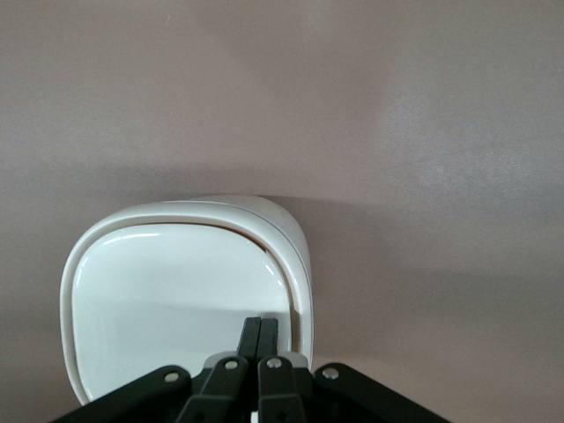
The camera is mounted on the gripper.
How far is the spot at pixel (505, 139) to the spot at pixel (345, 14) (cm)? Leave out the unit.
16.5
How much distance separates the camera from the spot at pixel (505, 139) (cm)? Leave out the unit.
27.3
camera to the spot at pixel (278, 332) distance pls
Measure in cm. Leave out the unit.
16.4
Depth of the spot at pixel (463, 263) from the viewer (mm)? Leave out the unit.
288
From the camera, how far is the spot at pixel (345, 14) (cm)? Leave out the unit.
27.3
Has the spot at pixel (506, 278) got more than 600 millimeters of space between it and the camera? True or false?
False.
